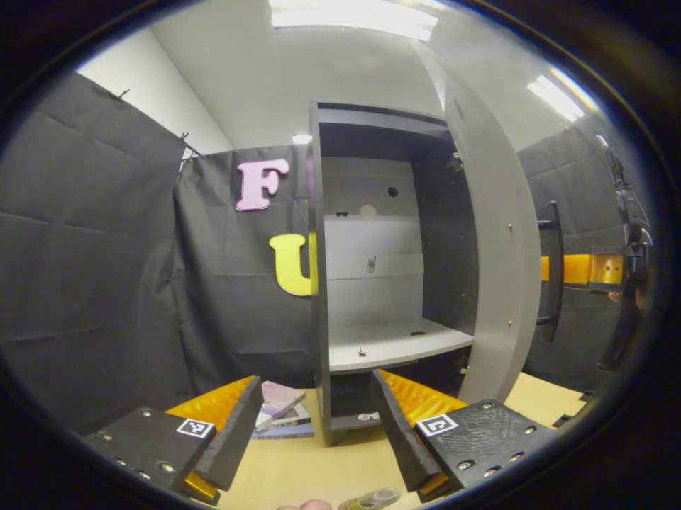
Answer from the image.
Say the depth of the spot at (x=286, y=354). 97.1 centimeters
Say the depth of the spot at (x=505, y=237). 32.3 centimeters
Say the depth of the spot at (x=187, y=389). 77.8 centimeters
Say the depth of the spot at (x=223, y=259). 99.4 centimeters
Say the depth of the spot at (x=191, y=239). 95.6 centimeters
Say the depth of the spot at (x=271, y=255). 105.0 centimeters
